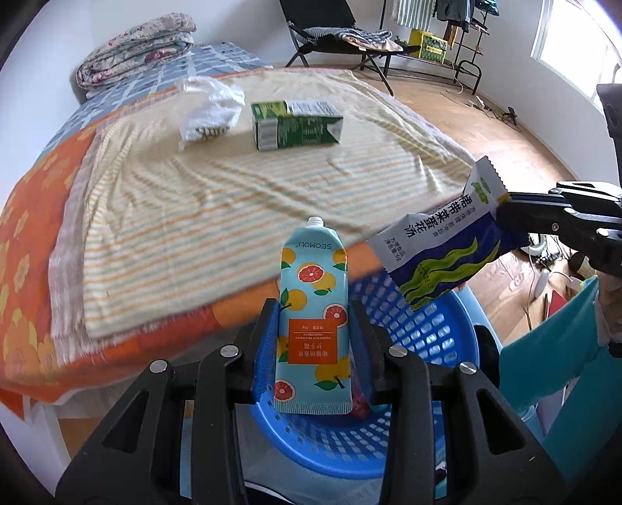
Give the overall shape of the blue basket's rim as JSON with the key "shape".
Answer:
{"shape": "round"}
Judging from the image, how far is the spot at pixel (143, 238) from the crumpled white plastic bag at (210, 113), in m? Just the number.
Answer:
0.172
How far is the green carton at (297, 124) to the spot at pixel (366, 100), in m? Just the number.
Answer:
0.237
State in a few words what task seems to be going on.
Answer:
Moving items between bed and basket
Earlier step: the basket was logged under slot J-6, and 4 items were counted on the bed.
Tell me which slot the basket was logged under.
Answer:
The basket was logged under slot J-6.
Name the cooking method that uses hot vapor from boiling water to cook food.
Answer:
Steaming
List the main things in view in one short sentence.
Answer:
In view are a bed with cloths, a plastic bag, a green box, a light blue bottle, a navy and white packet, a blue basket, a folding chair and a clothes rack.
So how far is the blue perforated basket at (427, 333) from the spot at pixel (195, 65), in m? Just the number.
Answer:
1.155
